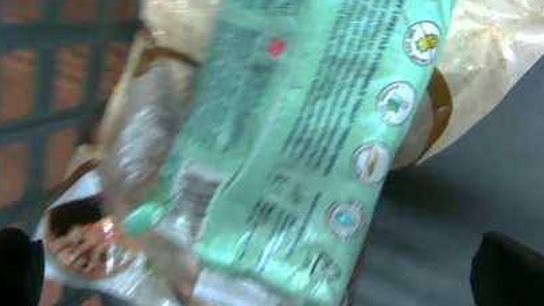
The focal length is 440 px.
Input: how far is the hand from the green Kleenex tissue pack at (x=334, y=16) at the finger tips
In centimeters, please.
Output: 7.8 cm.
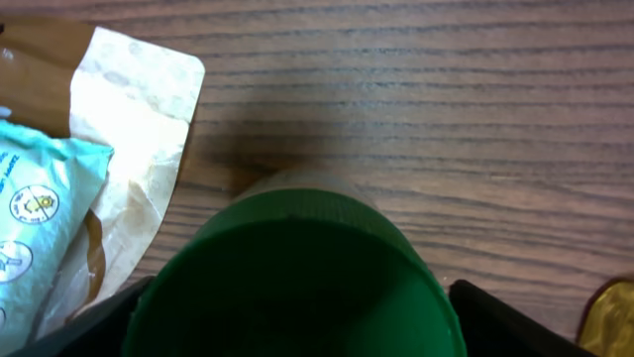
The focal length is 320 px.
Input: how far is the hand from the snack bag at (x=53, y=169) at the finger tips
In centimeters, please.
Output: 9.8 cm.
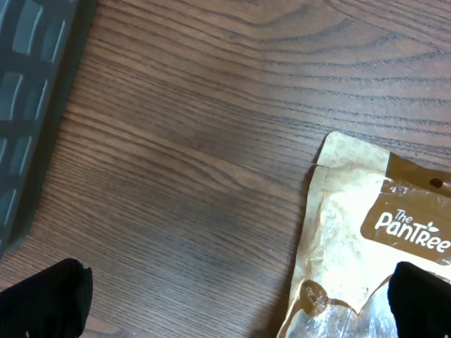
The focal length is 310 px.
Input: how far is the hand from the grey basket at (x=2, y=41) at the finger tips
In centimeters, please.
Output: 15.2 cm.
